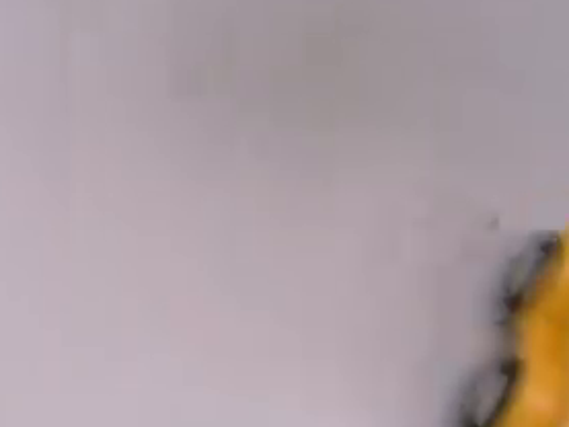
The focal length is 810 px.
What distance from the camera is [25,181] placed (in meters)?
0.249

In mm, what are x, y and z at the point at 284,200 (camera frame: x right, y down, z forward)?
(-1, -4, 271)

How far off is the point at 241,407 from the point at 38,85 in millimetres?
132

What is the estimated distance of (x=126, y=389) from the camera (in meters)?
0.220

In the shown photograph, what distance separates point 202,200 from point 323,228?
4.1 cm

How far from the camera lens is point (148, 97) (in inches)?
11.07

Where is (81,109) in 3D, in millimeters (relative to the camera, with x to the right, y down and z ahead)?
(-70, -36, 271)

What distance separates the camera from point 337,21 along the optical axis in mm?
327

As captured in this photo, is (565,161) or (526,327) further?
(565,161)

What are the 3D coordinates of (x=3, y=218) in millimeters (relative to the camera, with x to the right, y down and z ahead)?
(-87, 2, 240)

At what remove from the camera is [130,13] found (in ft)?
0.991

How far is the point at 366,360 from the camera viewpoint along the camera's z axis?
24.5 cm

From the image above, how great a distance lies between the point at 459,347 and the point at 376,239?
0.043 m

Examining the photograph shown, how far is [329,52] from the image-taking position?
316mm

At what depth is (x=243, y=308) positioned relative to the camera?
0.799ft

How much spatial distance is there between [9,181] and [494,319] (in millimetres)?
160

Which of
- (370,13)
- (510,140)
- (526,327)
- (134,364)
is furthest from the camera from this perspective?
(370,13)

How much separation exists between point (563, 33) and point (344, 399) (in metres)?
0.204

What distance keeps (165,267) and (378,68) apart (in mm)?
126

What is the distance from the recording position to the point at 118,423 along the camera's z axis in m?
0.214

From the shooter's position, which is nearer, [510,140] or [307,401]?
[307,401]

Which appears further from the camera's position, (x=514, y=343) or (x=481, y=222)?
(x=481, y=222)

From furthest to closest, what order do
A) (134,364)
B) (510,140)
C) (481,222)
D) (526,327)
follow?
(510,140) > (481,222) > (526,327) > (134,364)
